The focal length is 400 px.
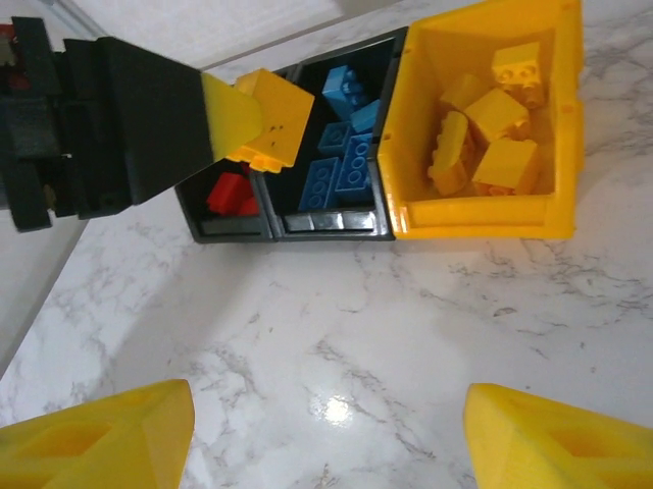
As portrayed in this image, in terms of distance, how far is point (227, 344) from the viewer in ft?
1.288

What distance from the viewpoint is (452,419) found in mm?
259

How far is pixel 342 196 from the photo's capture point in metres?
0.374

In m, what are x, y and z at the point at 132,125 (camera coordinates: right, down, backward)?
(-0.071, -0.045, -0.147)

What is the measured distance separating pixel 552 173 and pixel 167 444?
0.306 m

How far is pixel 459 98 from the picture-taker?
1.099ft

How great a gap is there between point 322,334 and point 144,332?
0.250m

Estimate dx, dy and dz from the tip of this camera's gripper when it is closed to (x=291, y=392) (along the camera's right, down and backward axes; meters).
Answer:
(-0.029, 0.084, -0.237)

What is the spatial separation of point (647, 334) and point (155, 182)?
10.60 inches

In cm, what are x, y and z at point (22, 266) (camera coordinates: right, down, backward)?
(-51.3, 3.1, -67.2)

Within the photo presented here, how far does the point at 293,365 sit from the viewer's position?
0.342 meters

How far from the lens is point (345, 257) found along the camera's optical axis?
1.198 ft

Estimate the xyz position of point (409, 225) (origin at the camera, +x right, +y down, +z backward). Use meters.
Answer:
(0.062, -0.016, -0.298)

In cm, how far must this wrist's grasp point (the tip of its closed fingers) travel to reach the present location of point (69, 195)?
12.1

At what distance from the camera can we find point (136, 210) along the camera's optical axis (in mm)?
623

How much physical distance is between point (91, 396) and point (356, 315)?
0.351m

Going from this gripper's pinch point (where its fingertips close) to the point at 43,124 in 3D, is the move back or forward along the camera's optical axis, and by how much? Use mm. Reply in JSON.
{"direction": "forward", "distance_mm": 33}

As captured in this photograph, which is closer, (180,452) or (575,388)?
(180,452)

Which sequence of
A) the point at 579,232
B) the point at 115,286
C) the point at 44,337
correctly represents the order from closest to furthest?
the point at 579,232 → the point at 115,286 → the point at 44,337

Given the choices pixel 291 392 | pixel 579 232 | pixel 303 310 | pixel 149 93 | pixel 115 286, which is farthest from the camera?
pixel 115 286

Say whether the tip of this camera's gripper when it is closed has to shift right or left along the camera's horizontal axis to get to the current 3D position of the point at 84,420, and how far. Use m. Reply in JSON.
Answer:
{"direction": "left", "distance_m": 0.044}

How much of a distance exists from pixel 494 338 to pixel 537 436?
0.219 m

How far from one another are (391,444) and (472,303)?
113mm

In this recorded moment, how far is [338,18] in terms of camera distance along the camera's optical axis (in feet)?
1.865

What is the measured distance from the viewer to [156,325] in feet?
1.522

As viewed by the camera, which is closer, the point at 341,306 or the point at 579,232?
the point at 579,232

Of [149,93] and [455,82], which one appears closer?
[149,93]
